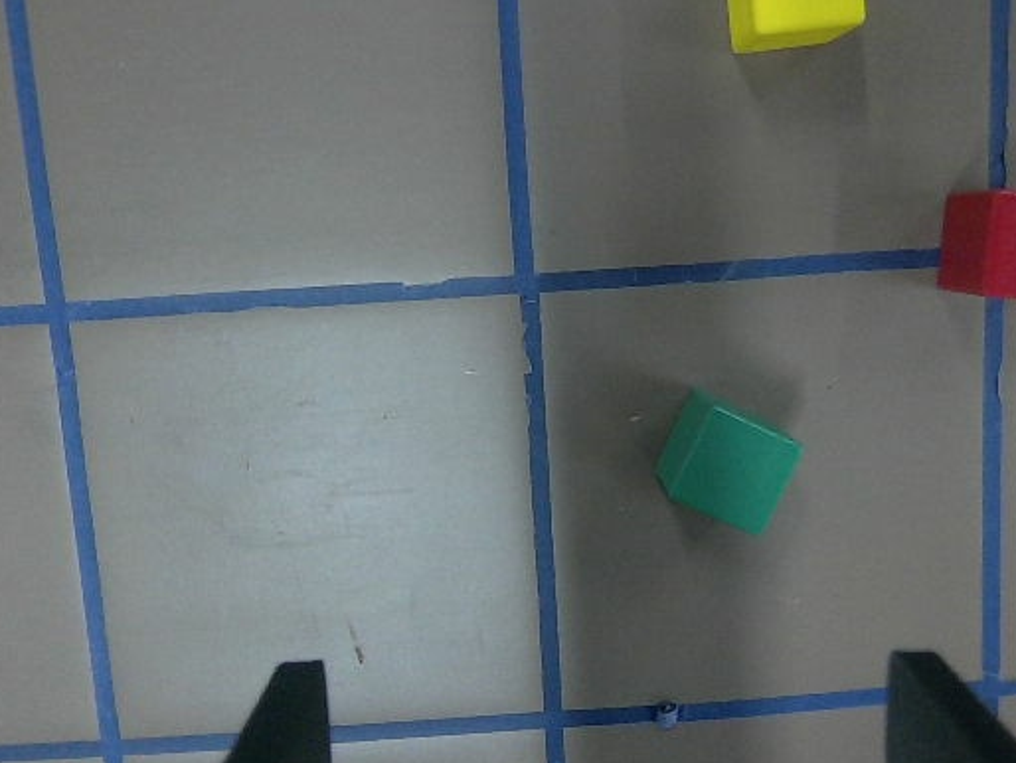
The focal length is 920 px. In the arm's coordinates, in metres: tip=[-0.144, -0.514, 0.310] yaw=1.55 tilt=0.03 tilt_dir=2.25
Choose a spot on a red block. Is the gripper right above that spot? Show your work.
Red block: pixel (1013, 244)
Spot straight below the gripper: (543, 404)
Error right in the image ≈ 0.213 m
Error up in the image ≈ 0.076 m
Image right, in the arm's axes = (cos(yaw), sin(yaw)) = (cos(1.55), sin(1.55)) = (0.021, 1.000)
Image up, in the arm's axes = (-sin(yaw), cos(yaw)) = (-1.000, 0.021)
Move = error right × image right + error up × image up = 0.213 × (0.021, 1.000) + 0.076 × (-1.000, 0.021) = (-0.072, 0.215) m
Goal = tip + move = (-0.144, -0.514) + (-0.072, 0.215) = (-0.216, -0.299) m
Length of the move = √((-0.072)² + 0.215²) = 0.227 m
Lined up (within 0.02 m)? 0.227 ≥ 0.02, so no
